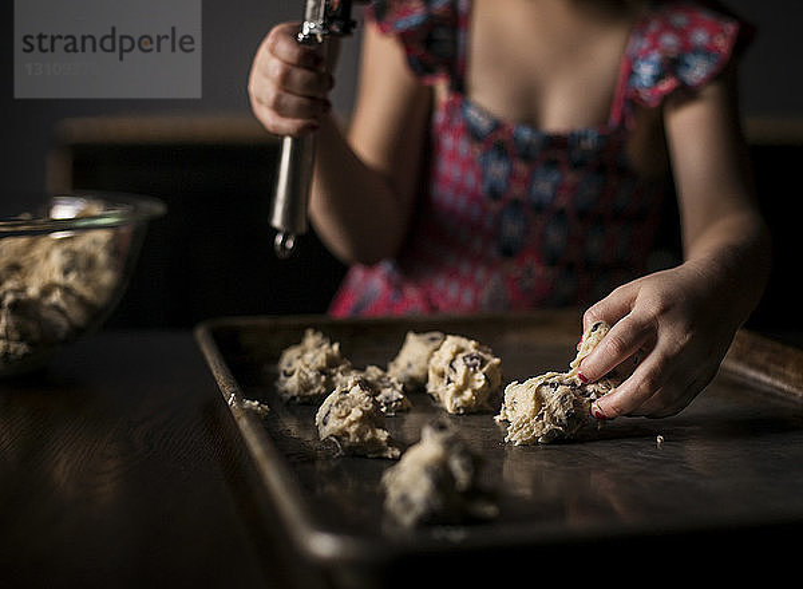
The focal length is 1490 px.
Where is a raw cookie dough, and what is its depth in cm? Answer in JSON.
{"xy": [554, 400], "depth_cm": 83.5}
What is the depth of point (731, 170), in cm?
115.0
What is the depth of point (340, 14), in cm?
89.9
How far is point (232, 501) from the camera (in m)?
0.754
